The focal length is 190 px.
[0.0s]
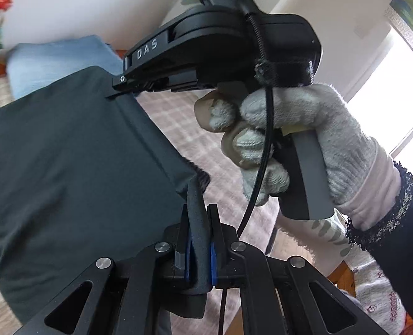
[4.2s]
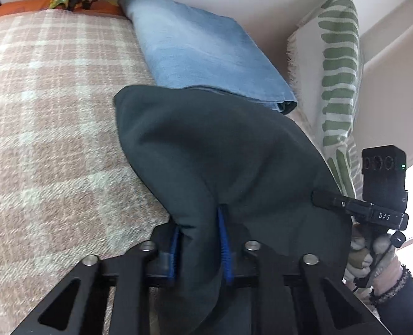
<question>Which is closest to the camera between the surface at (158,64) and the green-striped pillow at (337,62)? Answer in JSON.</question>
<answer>{"answer": "surface at (158,64)"}</answer>
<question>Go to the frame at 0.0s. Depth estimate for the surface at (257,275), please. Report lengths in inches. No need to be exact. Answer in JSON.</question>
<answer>{"answer_in": 2}</answer>
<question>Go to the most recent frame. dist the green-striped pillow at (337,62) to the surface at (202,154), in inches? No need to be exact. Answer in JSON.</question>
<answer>{"answer_in": 20}</answer>
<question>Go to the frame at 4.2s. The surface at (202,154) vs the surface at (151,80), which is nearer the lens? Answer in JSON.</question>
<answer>{"answer": "surface at (202,154)"}</answer>
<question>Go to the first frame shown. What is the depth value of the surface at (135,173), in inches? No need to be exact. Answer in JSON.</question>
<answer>{"answer_in": 6}</answer>
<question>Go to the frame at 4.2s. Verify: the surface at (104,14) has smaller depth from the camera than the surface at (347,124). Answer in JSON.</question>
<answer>{"answer": true}</answer>
